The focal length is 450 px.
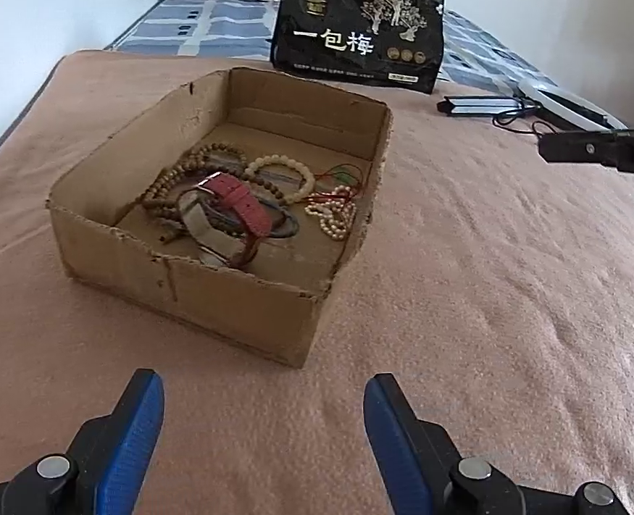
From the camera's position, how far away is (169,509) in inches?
6.80

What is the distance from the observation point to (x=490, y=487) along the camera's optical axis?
2.80 inches

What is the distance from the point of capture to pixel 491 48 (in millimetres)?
1096

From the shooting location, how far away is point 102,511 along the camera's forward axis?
0.062 m

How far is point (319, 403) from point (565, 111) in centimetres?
65.4

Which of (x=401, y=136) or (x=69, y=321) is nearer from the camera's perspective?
(x=69, y=321)

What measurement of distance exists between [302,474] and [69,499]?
6.05 inches

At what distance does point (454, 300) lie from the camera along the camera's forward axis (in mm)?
302

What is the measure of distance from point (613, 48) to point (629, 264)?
1997mm

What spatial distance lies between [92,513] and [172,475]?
140 millimetres

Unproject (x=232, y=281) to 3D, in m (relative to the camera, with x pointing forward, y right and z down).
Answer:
(0.201, -0.039, 0.011)

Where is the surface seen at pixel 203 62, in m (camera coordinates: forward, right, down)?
(0.564, -0.150, -0.272)

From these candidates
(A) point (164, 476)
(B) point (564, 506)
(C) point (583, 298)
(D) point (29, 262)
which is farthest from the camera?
(C) point (583, 298)

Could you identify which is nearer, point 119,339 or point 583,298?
point 119,339

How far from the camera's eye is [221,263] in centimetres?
27.6

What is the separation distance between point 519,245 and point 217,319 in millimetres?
273

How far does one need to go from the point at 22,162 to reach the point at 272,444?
336mm

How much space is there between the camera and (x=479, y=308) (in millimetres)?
300

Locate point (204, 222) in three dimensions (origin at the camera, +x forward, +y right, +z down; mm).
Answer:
(285, -73, -23)

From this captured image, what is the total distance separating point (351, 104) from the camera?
39.4cm

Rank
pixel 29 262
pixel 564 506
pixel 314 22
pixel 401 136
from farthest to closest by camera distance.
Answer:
pixel 314 22, pixel 401 136, pixel 29 262, pixel 564 506

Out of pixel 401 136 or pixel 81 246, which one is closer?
pixel 81 246

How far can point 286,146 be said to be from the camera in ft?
1.348
